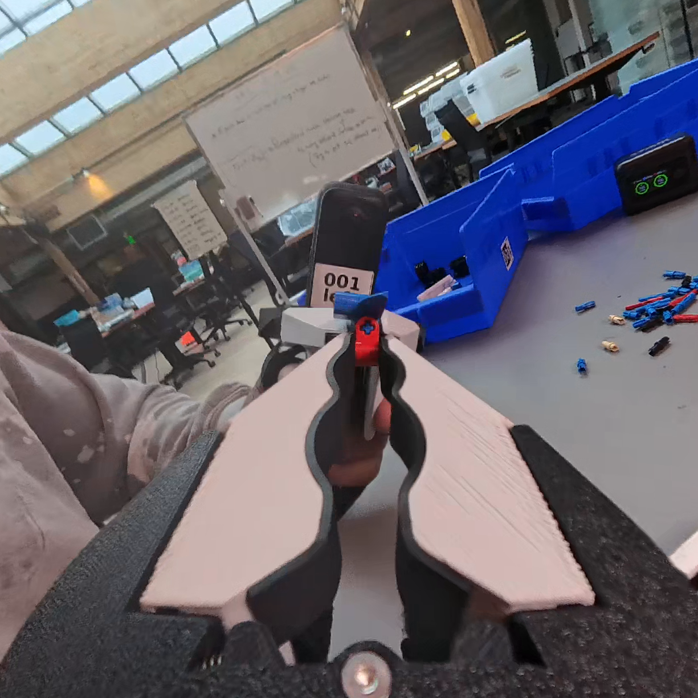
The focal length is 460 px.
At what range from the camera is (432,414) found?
0.098m

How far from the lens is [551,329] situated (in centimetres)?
38.8

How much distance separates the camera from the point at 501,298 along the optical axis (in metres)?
0.494

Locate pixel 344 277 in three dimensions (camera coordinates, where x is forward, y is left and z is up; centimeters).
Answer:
(30.8, 0.1, 4.5)

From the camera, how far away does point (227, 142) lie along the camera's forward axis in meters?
2.397

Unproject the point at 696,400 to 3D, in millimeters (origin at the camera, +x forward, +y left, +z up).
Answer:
(236, -189, -29)

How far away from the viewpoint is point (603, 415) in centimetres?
26.3

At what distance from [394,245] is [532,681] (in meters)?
0.711

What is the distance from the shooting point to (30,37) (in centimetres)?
461.0

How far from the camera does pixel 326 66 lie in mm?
2342

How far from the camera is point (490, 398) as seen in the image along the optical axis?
343 mm

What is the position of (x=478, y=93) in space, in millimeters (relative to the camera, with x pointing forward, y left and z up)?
(4282, -1207, 2275)

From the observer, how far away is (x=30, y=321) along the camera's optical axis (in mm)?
733
